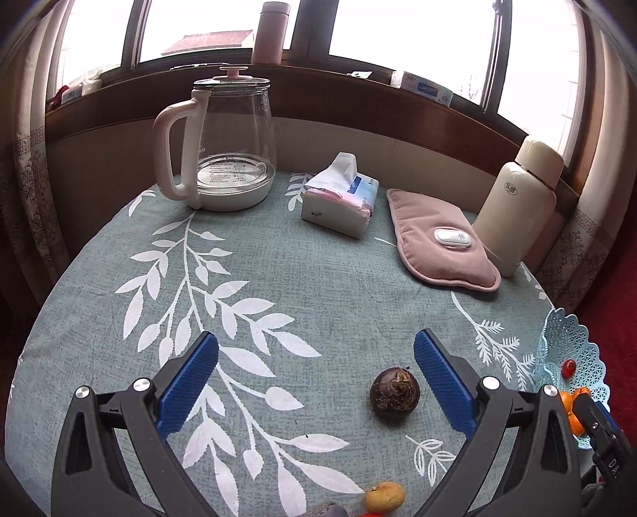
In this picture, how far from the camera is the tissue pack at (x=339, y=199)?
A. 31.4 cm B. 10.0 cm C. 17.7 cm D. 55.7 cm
A. 31.4 cm
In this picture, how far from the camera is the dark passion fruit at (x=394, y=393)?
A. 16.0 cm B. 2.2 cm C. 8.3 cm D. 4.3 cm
A. 16.0 cm
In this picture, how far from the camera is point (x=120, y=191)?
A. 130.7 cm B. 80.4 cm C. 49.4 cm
C. 49.4 cm
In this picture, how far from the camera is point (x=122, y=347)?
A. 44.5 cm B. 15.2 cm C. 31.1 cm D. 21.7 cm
B. 15.2 cm
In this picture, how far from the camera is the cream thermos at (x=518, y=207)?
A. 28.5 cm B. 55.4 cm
A. 28.5 cm
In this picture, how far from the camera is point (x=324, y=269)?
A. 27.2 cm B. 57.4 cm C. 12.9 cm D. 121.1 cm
A. 27.2 cm
